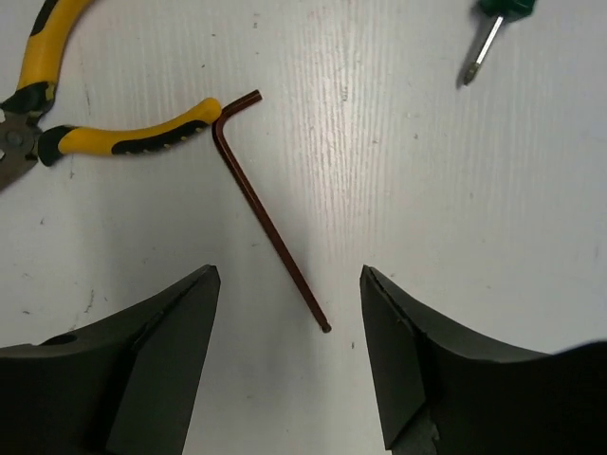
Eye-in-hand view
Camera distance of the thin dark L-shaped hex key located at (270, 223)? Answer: 21.6 centimetres.
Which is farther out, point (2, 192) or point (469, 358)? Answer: Point (2, 192).
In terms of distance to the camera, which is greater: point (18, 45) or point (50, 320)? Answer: Point (50, 320).
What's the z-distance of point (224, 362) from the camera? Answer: 23.2 centimetres.
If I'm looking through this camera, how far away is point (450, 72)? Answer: 21.1 centimetres.
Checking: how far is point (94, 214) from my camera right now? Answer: 20.7 centimetres.
